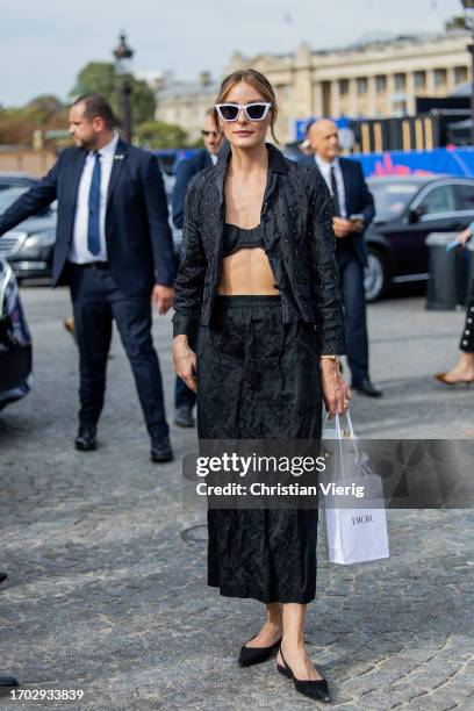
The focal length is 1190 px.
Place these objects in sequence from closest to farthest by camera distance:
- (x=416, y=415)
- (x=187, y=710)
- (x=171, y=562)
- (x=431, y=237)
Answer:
(x=187, y=710)
(x=171, y=562)
(x=416, y=415)
(x=431, y=237)

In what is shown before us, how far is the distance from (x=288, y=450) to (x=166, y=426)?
3083 mm

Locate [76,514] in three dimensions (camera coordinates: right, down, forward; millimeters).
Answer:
(-781, 769, 5773)

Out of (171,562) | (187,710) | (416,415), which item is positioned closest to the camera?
(187,710)

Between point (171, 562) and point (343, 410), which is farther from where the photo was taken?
point (171, 562)

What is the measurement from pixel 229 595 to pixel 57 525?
1893 millimetres

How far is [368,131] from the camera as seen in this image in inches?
1346

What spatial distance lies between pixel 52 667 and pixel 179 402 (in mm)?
3906

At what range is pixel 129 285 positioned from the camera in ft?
22.1

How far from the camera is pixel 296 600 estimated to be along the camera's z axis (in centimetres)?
379

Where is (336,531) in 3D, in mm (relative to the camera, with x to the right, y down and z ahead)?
(317, 562, 3799)

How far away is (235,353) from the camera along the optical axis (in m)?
3.87

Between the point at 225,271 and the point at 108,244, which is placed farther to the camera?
the point at 108,244

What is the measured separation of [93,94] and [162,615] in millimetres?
3589

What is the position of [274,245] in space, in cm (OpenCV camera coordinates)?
(12, -35, 378)

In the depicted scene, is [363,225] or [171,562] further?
[363,225]

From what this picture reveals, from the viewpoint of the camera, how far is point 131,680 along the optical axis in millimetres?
3834

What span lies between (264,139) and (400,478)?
2.90 metres

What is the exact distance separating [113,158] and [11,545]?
2415 millimetres

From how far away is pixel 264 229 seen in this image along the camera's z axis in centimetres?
378

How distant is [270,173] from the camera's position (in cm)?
383

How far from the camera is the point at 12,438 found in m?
7.53

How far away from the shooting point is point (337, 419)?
3951mm
